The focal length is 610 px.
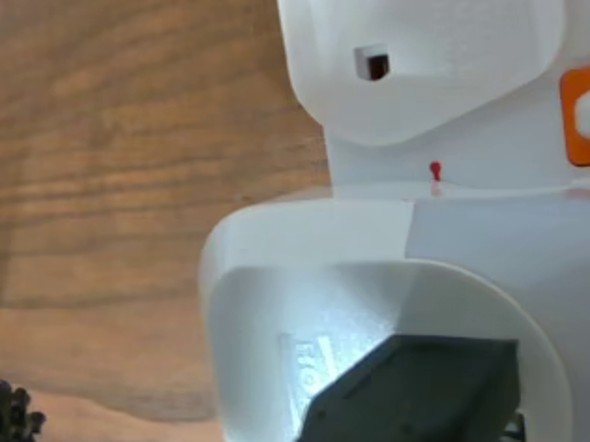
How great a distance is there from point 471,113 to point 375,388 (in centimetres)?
5.3

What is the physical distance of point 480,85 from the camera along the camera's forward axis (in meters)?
0.10

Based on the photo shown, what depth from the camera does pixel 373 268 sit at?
78 millimetres

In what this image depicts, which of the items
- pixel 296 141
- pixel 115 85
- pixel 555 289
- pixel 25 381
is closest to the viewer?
pixel 555 289

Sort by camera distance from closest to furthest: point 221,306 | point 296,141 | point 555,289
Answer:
point 555,289 → point 221,306 → point 296,141

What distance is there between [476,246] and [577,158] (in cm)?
3.2

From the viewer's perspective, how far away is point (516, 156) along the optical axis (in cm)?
9.8

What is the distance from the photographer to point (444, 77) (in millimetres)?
98

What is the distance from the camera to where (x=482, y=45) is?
0.308 feet

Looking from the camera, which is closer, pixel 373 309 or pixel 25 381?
pixel 373 309

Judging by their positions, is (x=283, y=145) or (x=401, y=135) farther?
(x=283, y=145)

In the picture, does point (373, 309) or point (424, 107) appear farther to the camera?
point (424, 107)

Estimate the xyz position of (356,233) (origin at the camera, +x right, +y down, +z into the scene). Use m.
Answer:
(0.008, 0.002, 0.082)

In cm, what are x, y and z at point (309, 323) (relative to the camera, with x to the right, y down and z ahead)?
(0.2, 1.4, 8.4)

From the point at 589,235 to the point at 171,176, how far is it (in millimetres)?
117

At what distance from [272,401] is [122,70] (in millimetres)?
111

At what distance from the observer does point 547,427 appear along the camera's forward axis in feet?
0.24

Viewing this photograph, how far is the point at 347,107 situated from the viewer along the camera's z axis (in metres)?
0.11

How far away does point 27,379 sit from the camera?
214 mm

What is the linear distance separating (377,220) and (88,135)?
4.80 inches

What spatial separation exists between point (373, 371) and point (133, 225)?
123 mm

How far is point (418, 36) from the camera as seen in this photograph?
0.322 ft

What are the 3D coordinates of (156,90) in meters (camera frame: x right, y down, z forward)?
(-0.037, -0.035, 0.163)
